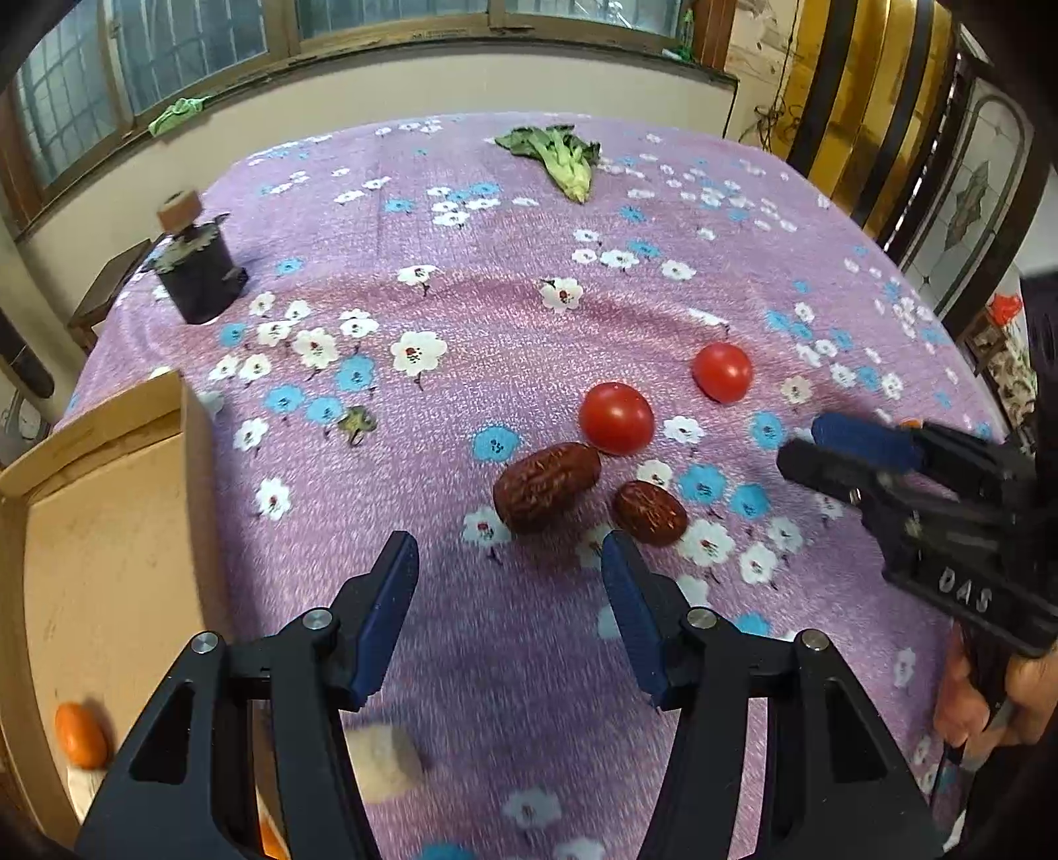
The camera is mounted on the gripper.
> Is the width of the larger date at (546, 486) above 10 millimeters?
yes
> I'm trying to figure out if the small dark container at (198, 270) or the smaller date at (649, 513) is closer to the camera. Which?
smaller date
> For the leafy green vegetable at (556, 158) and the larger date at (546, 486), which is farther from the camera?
leafy green vegetable
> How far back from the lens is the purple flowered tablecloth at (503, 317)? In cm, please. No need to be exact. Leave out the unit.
21
